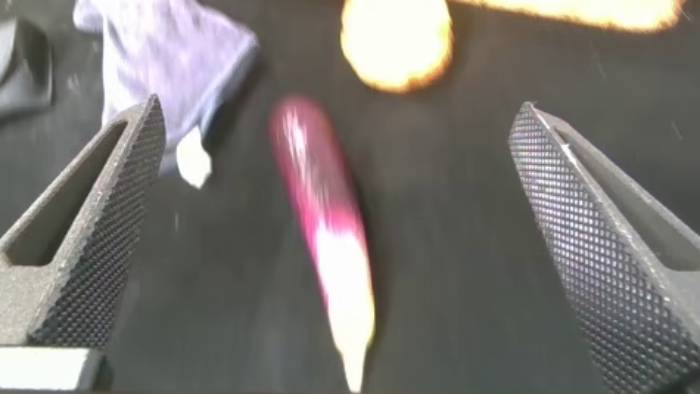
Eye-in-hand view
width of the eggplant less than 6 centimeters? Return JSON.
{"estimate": true}

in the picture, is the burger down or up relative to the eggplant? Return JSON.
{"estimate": "up"}

